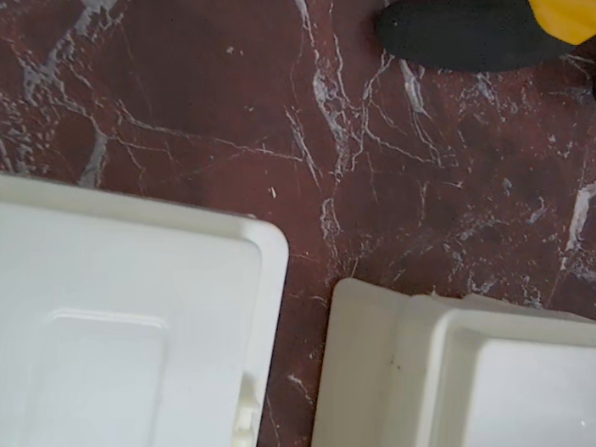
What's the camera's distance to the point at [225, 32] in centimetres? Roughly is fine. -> approx. 23 centimeters
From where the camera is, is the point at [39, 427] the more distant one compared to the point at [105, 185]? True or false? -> false
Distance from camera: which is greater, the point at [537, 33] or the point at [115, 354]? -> the point at [537, 33]
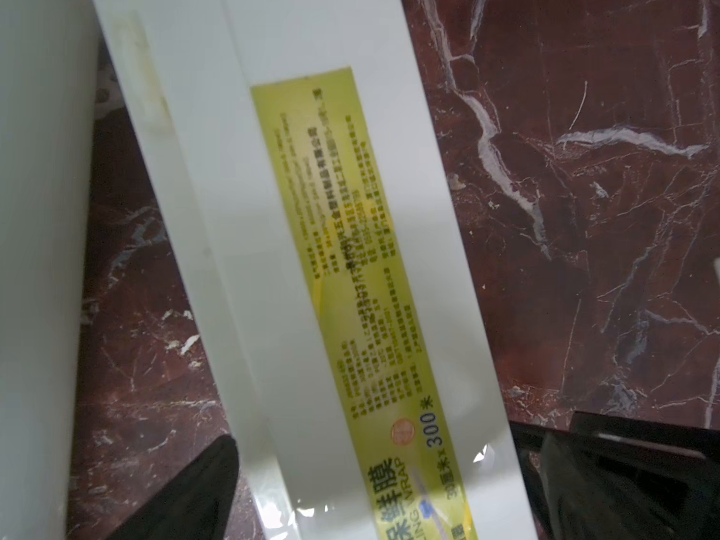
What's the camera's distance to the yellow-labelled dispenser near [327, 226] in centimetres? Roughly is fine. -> approx. 9 centimeters
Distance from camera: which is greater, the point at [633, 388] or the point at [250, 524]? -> the point at [633, 388]
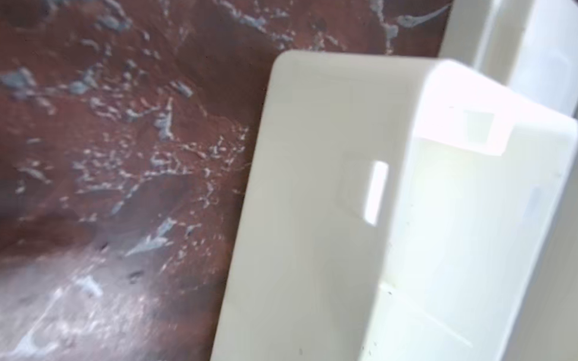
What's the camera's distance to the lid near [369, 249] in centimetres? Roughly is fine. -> approx. 9 centimeters
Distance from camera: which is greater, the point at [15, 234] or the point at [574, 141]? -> the point at [574, 141]
